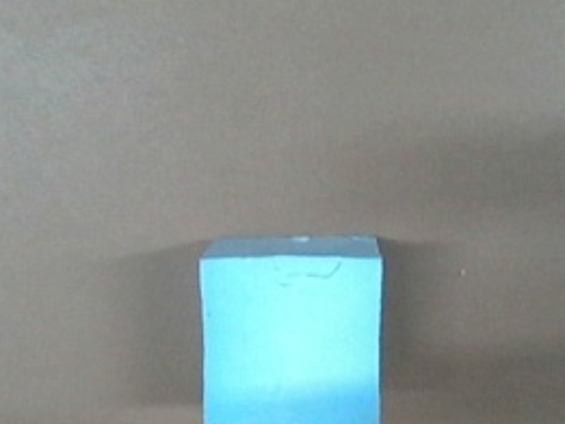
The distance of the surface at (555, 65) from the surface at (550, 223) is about 6.0 centimetres.
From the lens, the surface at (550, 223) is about 33.1 centimetres away.
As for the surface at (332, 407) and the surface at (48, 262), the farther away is the surface at (48, 262).
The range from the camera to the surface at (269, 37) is 32.8 centimetres.
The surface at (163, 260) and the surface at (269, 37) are 9.4 centimetres apart.
